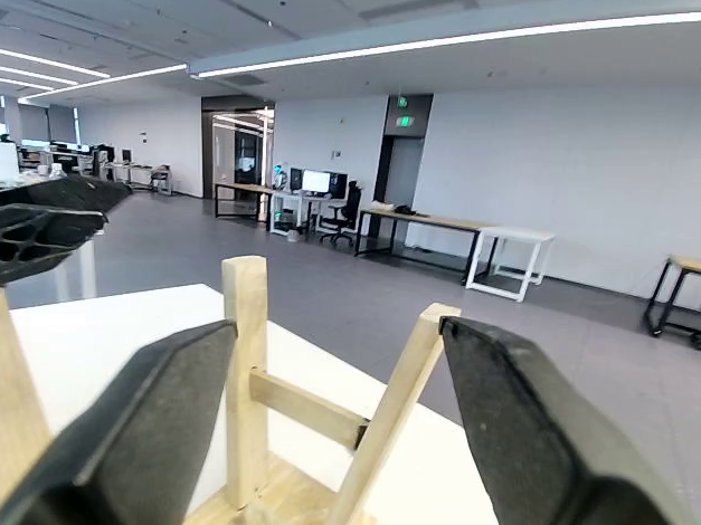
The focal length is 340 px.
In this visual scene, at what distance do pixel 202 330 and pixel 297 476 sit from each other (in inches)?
11.19

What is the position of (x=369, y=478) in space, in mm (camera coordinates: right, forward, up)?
(11, 188, -125)

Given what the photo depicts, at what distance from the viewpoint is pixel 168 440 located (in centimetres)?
6.4

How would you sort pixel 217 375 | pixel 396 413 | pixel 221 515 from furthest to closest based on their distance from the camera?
1. pixel 221 515
2. pixel 396 413
3. pixel 217 375

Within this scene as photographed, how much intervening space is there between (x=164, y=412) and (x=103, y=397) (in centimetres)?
1.1

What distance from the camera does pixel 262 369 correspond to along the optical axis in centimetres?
23.8

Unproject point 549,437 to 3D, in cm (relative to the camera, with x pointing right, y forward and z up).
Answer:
(3.3, 5.4, -2.9)

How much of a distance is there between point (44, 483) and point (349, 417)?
0.18m

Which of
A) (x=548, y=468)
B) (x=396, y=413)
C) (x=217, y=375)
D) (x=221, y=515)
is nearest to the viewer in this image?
(x=548, y=468)

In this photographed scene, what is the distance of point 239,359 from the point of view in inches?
8.86

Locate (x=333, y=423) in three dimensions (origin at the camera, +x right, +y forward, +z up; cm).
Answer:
(-1.1, 20.7, -10.2)

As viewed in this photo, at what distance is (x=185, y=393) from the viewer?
0.07 meters

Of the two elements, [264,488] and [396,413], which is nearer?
[396,413]

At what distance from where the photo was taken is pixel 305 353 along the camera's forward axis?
561 mm

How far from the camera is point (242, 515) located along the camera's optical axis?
10.12 inches

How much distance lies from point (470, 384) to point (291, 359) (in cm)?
49.4

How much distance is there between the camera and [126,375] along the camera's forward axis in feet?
0.21

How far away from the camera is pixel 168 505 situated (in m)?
0.06

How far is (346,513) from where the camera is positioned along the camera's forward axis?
0.20 metres

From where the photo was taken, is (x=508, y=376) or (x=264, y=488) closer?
(x=508, y=376)

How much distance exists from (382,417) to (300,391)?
6.5 centimetres
